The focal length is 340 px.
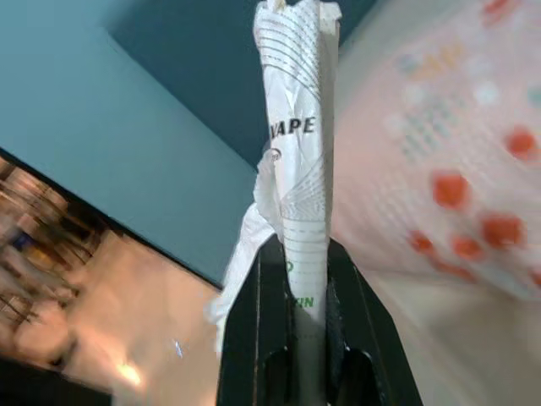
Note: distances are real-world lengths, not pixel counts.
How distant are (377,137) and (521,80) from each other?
0.422 feet

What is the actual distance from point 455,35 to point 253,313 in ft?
1.22

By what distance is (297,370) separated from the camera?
0.07 metres

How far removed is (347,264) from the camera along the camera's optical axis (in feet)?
0.27

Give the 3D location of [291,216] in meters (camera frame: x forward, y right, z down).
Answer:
(0.075, 0.005, 0.004)

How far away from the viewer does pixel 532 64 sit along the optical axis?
24.0cm

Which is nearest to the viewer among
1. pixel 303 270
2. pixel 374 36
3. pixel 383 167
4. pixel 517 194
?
pixel 303 270

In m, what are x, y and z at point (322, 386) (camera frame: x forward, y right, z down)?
(0.075, 0.012, 0.041)

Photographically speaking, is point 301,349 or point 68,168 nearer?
point 301,349

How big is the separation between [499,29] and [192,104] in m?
0.79

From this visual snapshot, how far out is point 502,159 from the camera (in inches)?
9.32

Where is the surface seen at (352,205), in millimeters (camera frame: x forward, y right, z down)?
(366, 88, 9)

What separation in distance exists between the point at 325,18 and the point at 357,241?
327 millimetres

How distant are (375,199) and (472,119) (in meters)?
0.11

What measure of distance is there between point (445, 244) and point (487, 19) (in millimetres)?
209

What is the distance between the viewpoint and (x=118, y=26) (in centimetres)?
85.2

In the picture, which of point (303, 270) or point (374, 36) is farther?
point (374, 36)

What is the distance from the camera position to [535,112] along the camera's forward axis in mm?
225

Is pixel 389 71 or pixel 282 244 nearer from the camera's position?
pixel 282 244

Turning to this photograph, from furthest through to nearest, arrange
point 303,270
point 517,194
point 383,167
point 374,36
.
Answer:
point 374,36, point 383,167, point 517,194, point 303,270

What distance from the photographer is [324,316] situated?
7.5 cm

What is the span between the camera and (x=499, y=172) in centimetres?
23.9

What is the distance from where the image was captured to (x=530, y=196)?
22.3 cm
